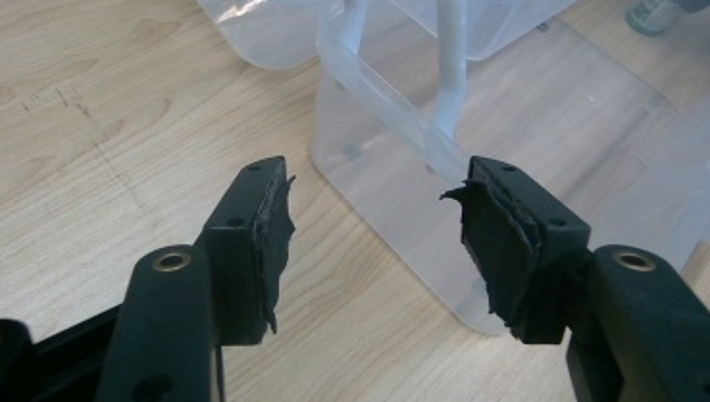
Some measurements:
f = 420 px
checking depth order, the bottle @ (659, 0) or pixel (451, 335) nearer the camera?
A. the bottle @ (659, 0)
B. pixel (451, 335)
B.
